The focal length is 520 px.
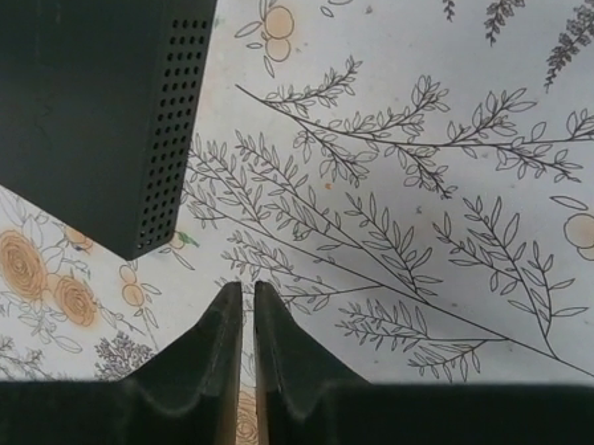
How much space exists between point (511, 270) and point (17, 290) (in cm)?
24.4

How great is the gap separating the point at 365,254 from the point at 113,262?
119mm

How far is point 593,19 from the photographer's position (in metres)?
0.13

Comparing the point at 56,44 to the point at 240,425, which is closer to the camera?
the point at 240,425

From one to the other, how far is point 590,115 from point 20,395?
0.14 metres

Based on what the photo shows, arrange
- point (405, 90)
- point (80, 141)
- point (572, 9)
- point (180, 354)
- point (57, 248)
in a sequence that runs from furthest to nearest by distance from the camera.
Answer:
point (57, 248) → point (80, 141) → point (405, 90) → point (572, 9) → point (180, 354)

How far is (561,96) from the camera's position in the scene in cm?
13.6

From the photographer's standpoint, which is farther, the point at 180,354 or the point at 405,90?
the point at 405,90

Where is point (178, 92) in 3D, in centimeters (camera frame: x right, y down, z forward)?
(-3.9, -4.3, 17.0)

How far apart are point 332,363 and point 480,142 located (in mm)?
87

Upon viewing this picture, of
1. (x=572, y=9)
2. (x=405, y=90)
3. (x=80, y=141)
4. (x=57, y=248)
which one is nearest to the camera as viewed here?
(x=572, y=9)

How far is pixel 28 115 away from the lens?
189mm

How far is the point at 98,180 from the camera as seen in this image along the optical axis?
0.18 m

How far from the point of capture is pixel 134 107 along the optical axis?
16.5 centimetres

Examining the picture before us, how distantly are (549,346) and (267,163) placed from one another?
0.10m

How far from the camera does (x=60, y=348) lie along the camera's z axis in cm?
26.9

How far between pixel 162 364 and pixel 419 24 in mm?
113

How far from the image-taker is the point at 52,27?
17.0cm

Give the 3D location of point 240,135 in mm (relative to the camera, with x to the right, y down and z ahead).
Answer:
(-20, -30, 180)

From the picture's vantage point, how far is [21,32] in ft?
0.58

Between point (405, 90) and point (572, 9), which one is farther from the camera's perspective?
point (405, 90)

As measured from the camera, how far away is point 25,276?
0.26 m

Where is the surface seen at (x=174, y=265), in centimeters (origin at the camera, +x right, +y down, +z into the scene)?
(-5.1, 1.8, 21.3)
